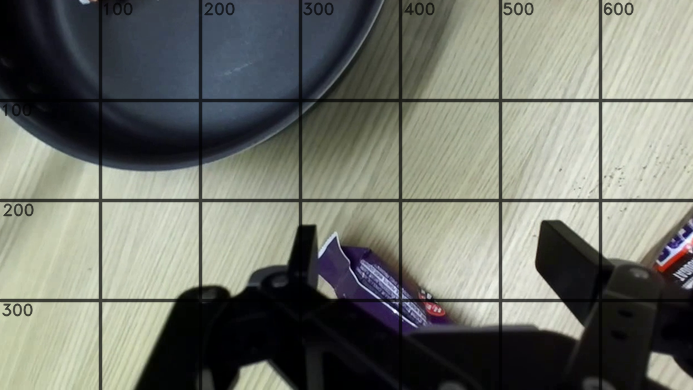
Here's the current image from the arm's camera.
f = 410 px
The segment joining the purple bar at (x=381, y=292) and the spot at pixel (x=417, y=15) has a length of 7 inches.
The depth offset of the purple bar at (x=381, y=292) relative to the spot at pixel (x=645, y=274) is 5 inches.
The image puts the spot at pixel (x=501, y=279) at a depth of 10 inches.
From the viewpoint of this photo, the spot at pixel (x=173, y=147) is 10 inches away.
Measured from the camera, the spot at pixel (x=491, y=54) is 10 inches away.
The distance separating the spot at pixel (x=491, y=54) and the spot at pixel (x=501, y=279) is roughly 5 inches.
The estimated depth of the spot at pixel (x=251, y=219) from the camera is 11 inches.
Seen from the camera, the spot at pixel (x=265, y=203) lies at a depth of 11 inches.
